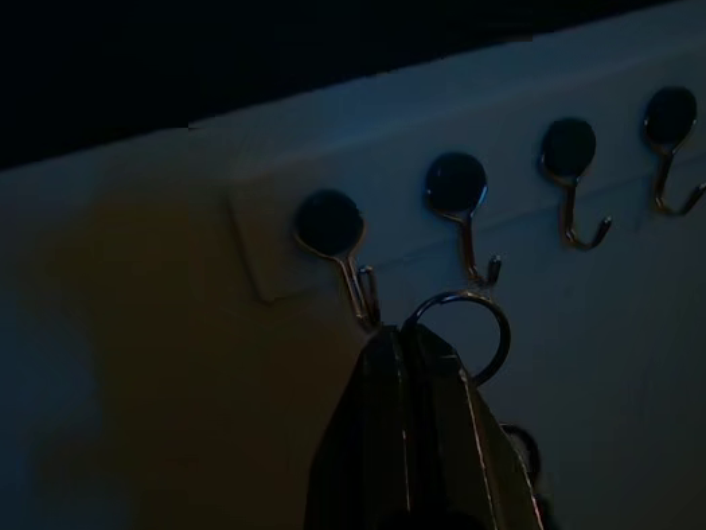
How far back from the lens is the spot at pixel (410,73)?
Approximately 153 millimeters.
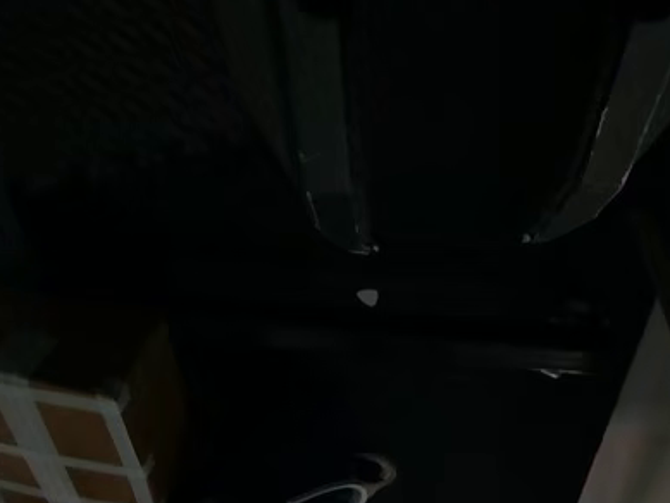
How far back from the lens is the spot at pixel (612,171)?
Approximately 81 millimeters.
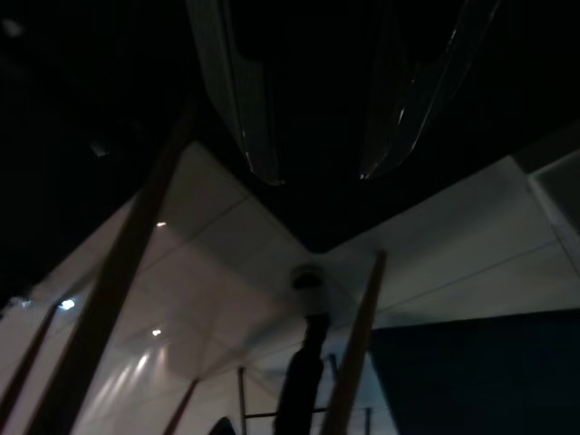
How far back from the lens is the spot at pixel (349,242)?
Approximately 945 millimeters.
